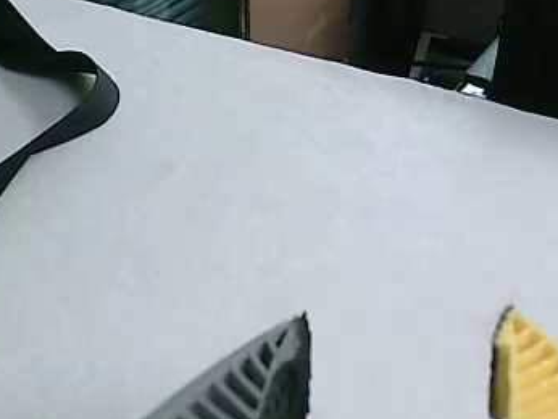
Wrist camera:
Q: whether the spot at (62, 371) is farther from the viewer than the spot at (489, 202)
A: No.
Q: whether the spot at (462, 37) is farther from the viewer than the spot at (95, 139)
A: Yes.
Q: If I'm looking through this camera, how far away is the spot at (233, 192)?
A: 36.8 cm.
